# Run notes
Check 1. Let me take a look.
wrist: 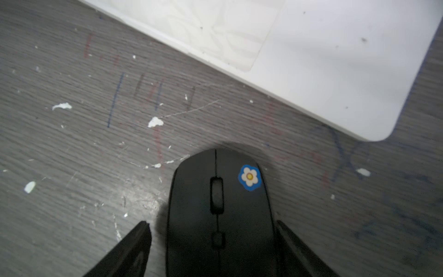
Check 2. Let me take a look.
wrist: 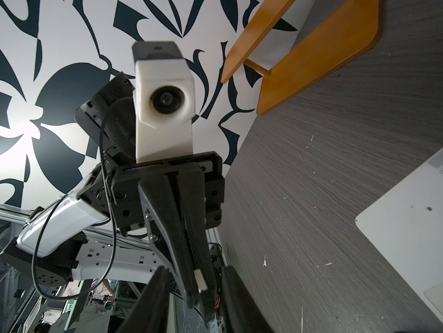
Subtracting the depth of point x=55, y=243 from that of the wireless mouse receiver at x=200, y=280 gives -19 centimeters.
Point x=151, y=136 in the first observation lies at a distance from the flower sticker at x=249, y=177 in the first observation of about 7 centimeters.
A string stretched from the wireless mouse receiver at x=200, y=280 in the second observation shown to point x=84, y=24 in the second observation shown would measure 62 centimeters.
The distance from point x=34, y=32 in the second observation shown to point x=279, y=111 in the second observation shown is 65 centimeters.
